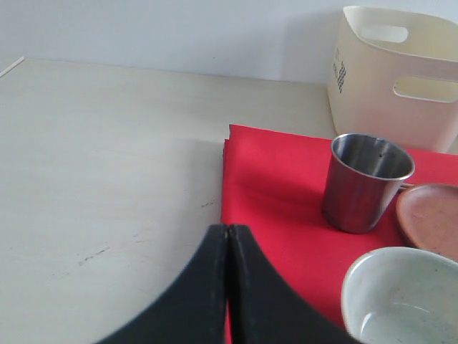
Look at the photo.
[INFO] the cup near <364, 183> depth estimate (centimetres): 31.6
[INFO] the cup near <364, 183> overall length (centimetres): 9.9
